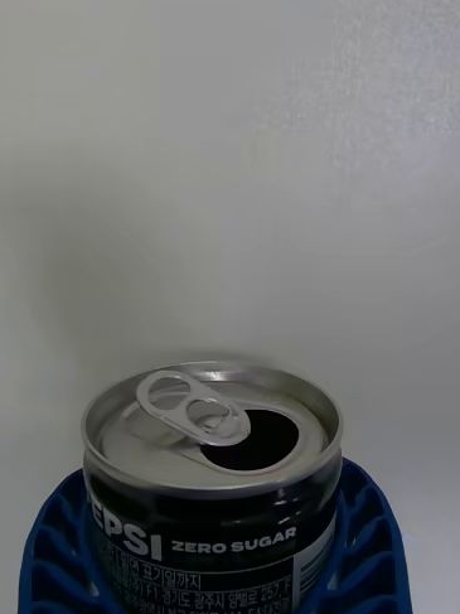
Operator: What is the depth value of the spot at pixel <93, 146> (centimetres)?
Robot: 14 centimetres
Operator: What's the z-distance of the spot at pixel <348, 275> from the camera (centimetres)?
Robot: 14 centimetres
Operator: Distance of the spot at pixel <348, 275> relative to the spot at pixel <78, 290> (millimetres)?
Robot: 82 millimetres
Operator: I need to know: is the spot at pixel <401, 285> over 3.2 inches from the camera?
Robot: Yes
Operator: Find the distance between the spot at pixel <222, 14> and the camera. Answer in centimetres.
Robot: 13 centimetres
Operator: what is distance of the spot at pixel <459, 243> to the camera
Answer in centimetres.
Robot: 14 centimetres
